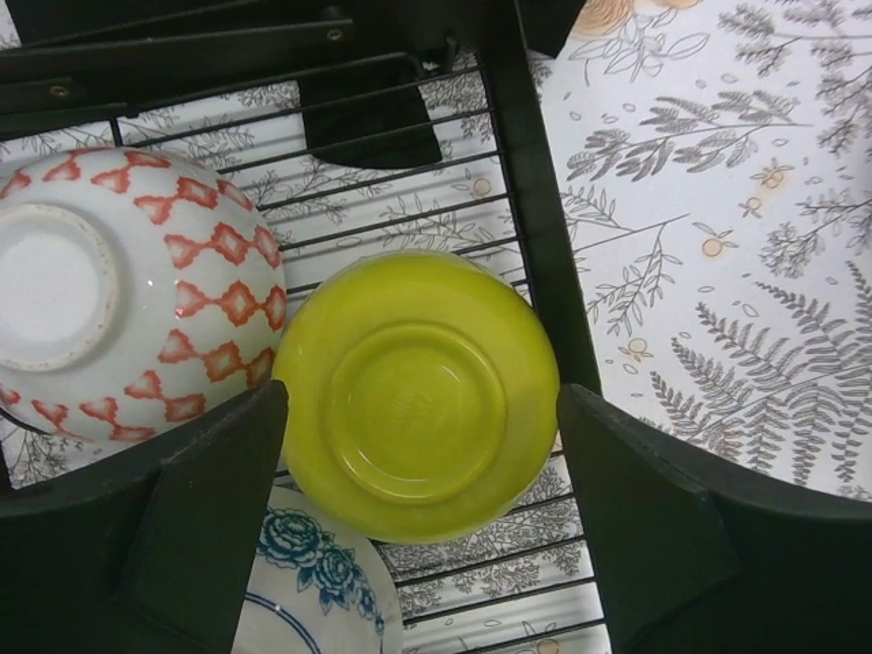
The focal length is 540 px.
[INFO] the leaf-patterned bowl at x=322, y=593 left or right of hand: left
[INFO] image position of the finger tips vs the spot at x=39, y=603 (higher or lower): higher
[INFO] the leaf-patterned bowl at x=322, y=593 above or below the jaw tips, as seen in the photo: below
